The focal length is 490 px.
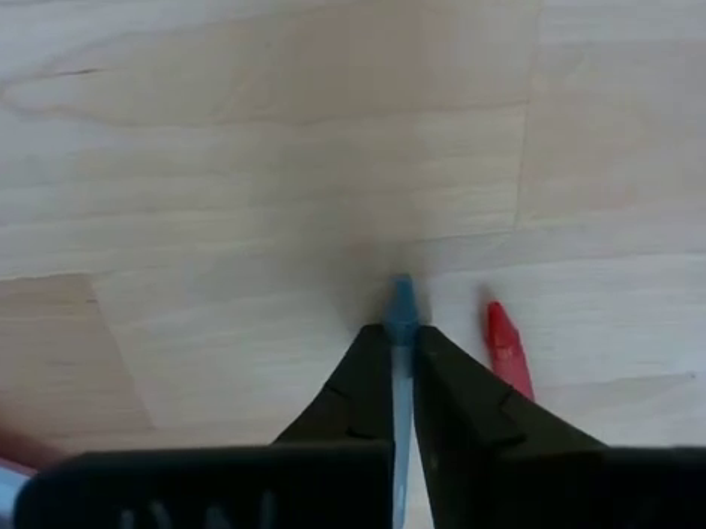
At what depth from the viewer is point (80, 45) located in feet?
0.25

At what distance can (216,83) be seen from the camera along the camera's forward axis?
8.1cm

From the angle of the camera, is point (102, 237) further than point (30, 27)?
Yes

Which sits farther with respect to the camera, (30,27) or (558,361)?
(558,361)

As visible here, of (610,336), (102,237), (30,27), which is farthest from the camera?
(610,336)

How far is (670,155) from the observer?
0.09m

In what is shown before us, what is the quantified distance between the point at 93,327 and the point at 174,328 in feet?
0.06

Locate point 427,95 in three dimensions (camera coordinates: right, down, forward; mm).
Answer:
(13, -29, 84)

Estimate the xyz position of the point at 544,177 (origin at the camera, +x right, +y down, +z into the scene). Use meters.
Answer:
(0.037, -0.017, 0.093)

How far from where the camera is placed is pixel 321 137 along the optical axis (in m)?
0.09

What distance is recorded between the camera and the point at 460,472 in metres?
0.06

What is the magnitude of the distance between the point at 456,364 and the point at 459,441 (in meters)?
0.02

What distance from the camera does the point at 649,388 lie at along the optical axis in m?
0.13

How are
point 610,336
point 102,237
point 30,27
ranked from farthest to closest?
1. point 610,336
2. point 102,237
3. point 30,27

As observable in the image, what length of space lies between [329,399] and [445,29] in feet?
0.20

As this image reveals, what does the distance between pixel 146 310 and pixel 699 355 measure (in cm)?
13.4

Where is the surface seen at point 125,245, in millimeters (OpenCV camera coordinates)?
(-46, -4, 97)

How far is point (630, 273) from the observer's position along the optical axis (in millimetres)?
106

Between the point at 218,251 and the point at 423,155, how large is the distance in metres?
0.04

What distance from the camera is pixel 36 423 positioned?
0.12 meters

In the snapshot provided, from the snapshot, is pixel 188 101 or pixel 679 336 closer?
pixel 188 101

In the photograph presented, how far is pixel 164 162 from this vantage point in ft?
0.29
